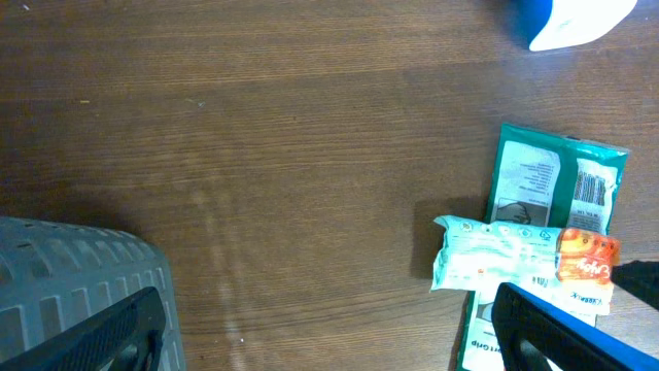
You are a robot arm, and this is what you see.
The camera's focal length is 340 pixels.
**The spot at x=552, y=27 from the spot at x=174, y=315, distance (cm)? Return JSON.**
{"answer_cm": 49.0}

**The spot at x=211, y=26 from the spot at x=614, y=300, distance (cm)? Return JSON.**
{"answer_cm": 54.0}

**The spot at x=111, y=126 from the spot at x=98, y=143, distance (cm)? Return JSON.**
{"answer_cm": 2.4}

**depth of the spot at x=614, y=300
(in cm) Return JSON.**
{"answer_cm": 35.9}

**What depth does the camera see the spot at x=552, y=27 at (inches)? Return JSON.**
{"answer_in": 13.6}

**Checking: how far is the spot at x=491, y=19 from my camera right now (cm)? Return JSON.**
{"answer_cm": 39.0}

